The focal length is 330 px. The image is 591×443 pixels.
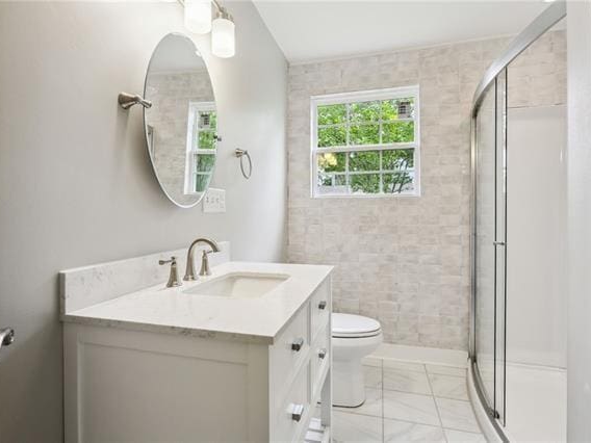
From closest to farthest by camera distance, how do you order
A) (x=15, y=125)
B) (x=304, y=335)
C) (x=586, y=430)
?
(x=586, y=430) → (x=15, y=125) → (x=304, y=335)

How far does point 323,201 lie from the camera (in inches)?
108

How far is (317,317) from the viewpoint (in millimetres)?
1241

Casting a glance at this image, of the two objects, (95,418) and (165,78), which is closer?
(95,418)

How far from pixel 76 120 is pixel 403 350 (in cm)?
256

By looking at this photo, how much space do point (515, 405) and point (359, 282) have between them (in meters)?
1.20

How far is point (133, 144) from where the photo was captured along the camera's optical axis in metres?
1.10

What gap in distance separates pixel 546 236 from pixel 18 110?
296 centimetres

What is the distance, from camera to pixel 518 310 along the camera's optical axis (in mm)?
2461

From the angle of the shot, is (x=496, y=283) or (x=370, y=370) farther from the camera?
(x=370, y=370)

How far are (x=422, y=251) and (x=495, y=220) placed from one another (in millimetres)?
602

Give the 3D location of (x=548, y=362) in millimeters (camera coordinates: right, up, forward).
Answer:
(1813, -1009, 2393)

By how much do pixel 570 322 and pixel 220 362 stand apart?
72 centimetres

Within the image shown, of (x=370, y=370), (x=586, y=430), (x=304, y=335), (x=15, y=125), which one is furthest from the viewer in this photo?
(x=370, y=370)

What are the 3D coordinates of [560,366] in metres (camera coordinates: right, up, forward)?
(1.87, -1.03, 2.36)

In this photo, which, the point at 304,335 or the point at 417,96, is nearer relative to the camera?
the point at 304,335

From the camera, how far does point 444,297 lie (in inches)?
98.5

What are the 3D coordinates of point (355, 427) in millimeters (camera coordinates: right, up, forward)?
(321, -1109, 1785)

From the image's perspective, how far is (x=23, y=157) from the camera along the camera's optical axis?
0.76 meters

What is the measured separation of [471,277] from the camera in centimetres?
243

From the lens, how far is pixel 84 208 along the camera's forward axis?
92cm

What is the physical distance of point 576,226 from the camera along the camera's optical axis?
619 mm

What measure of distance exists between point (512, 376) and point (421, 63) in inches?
91.9
